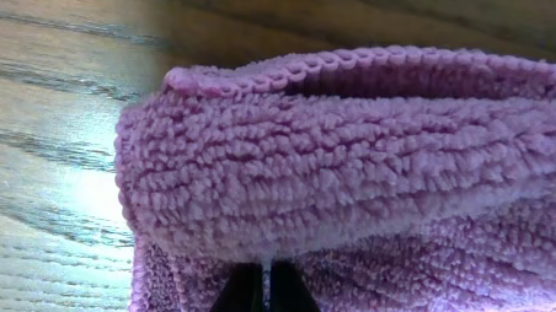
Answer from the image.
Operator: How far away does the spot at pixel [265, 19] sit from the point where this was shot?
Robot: 78 mm
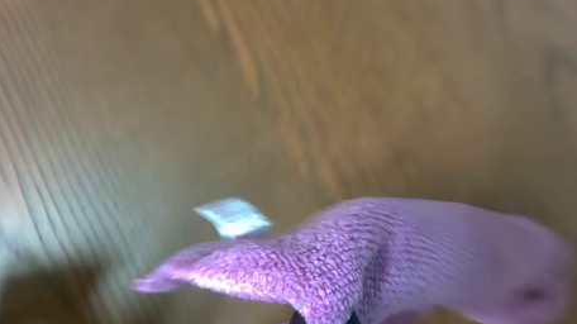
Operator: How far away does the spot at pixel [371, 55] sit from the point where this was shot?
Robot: 343 mm
